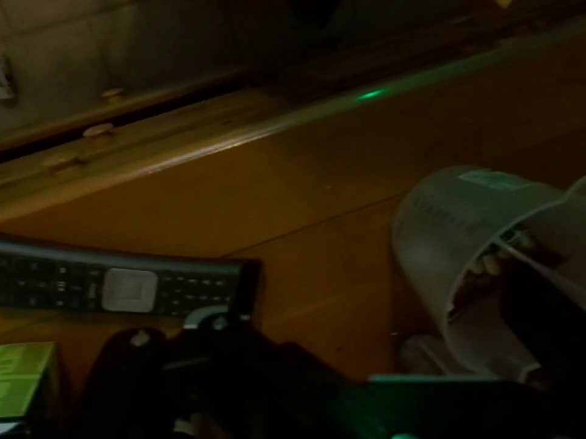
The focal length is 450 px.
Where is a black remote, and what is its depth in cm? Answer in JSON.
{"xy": [38, 275], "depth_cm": 30.1}
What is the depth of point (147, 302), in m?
0.328
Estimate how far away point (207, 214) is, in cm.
34.0
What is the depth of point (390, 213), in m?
0.377
